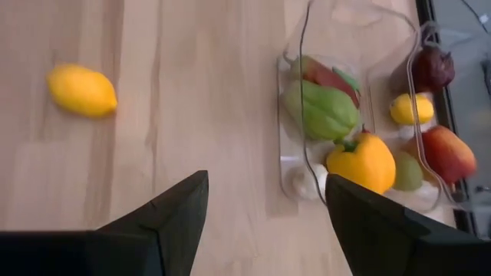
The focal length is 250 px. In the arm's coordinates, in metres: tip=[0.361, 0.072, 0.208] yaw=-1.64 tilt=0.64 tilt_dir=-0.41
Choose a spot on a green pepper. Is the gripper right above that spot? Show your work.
Green pepper: at (331, 114)
Where the gripper would land: (213, 193)
Offset right in the picture ≈ 0.141 m
Offset up in the picture ≈ 0.098 m
Picture right, in the arm's axes = (cos(yaw), sin(yaw)) = (cos(-1.64), sin(-1.64)) = (-0.069, -0.998)
Picture up, in the arm's axes = (-sin(yaw), cos(yaw)) = (0.998, -0.069)
Move = offset right · picture right + offset up · picture up = 0.141 · (-0.069, -0.998) + 0.098 · (0.998, -0.069) = (0.088, -0.147) m
New position = tip + move = (0.361, 0.072) + (0.088, -0.147) = (0.449, -0.075) m
Length of the move = √(0.088² + (-0.147)²) = 0.171 m
Lined up (within 0.02 m)? 0.171 ≥ 0.02, so no
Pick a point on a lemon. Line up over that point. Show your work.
Lemon: at (80, 87)
Where the gripper would land: (213, 193)
Offset right in the picture ≈ -0.145 m
Offset up in the picture ≈ 0.102 m
Picture right, in the arm's axes = (cos(yaw), sin(yaw)) = (cos(-1.64), sin(-1.64)) = (-0.069, -0.998)
Picture up, in the arm's axes = (-sin(yaw), cos(yaw)) = (0.998, -0.069)
Move = offset right · picture right + offset up · picture up = -0.145 · (-0.069, -0.998) + 0.102 · (0.998, -0.069) = (0.112, 0.138) m
New position = tip + move = (0.361, 0.072) + (0.112, 0.138) = (0.473, 0.210) m
Length of the move = √(0.112² + 0.138²) = 0.178 m
Lined up already (within 0.02 m)? 0.178 ≥ 0.02, so no
